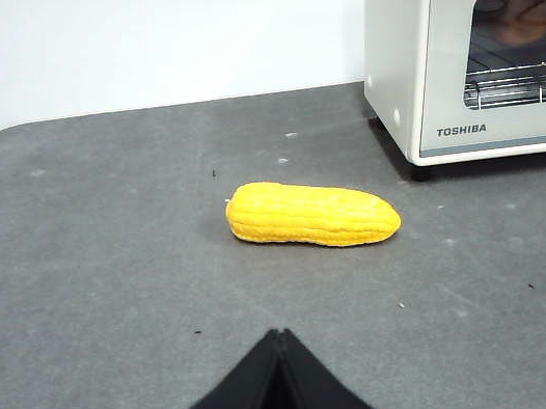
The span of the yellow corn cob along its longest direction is 14 cm.
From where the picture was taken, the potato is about 35 cm away.
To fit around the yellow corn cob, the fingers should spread 4 cm.
